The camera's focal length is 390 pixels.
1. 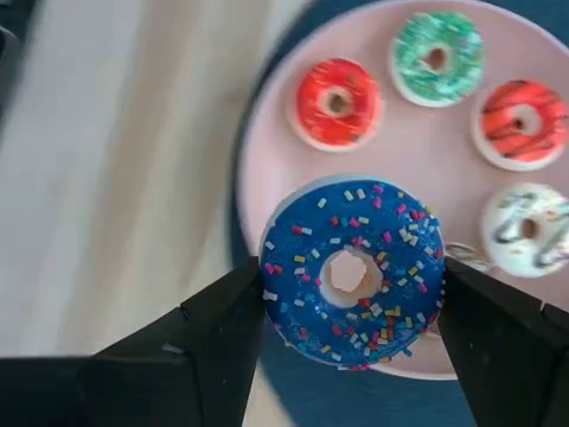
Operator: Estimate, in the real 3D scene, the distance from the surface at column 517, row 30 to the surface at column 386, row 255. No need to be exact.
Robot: I get 17 cm.
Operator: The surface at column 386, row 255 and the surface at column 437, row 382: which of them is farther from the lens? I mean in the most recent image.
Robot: The surface at column 437, row 382 sits farther back.
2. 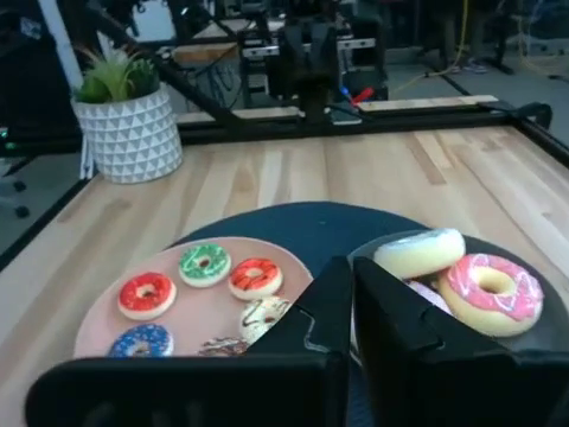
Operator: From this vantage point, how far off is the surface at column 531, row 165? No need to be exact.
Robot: It's about 54 cm away.
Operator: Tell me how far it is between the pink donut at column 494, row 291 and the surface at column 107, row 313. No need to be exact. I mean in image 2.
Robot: About 33 cm.
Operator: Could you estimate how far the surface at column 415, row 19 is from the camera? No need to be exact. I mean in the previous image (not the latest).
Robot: 19 cm or so.
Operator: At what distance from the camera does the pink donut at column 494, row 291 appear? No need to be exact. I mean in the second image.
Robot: About 31 cm from the camera.
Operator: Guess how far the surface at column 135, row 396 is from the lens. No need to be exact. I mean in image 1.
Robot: It's 4 cm away.
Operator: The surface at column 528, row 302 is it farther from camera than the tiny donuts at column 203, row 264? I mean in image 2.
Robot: No
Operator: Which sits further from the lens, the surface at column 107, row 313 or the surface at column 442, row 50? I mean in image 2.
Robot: I'd go with the surface at column 442, row 50.
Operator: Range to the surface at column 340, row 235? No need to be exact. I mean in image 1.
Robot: Somewhere near 9 cm.
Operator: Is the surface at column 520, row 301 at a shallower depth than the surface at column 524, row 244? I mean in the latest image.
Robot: Yes
